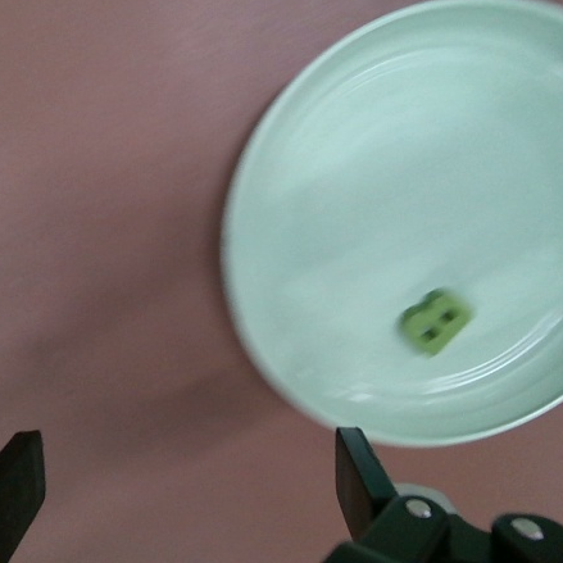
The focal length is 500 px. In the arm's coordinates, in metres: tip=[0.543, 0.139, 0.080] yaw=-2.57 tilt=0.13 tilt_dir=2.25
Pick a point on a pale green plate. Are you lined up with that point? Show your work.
Pale green plate: pixel (322, 204)
Spot straight below the gripper: (196, 334)
Gap right in the picture ≈ 0.060 m
Gap up in the picture ≈ 0.065 m
Picture right, in the arm's axes = (cos(yaw), sin(yaw)) = (cos(-2.57), sin(-2.57)) = (-0.841, -0.541)
Picture up, in the arm's axes = (-sin(yaw), cos(yaw)) = (0.541, -0.841)
Move = gap right × picture right + gap up × picture up = 0.060 × (-0.841, -0.541) + 0.065 × (0.541, -0.841) = (-0.015, -0.087) m
New position = tip + move = (0.543, 0.139) + (-0.015, -0.087) = (0.528, 0.052) m
Distance to move = √((-0.015)² + (-0.087)²) = 0.088 m
Lined up (within 0.02 m)? 0.088 ≥ 0.02, so no
